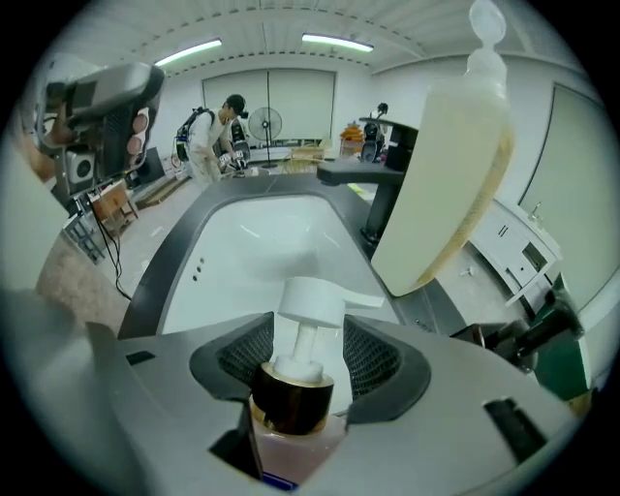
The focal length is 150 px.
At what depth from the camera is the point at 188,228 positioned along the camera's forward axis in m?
0.266

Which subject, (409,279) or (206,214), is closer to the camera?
(409,279)

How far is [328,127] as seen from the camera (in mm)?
3593

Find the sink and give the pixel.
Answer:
(255, 242)

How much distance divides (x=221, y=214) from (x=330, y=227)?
0.869ft

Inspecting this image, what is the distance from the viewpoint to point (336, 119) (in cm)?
336.1

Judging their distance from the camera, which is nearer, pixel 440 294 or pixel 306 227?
pixel 440 294

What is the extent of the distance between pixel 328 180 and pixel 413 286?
0.163m

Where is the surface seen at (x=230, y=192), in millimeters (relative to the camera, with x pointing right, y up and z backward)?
(-234, 157, -388)

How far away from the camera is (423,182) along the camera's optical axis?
0.109 metres

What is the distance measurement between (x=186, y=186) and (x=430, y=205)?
380.3 cm

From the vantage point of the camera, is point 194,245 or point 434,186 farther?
point 194,245

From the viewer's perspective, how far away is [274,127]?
3.216 metres

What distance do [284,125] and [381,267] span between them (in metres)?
4.714

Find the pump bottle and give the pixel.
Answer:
(294, 399)

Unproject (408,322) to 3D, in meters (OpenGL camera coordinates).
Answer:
(0.124, -0.097, -0.151)

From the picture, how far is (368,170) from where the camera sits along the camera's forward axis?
0.487ft

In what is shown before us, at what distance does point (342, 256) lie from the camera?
24.9cm

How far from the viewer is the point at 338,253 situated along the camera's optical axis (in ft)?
0.834
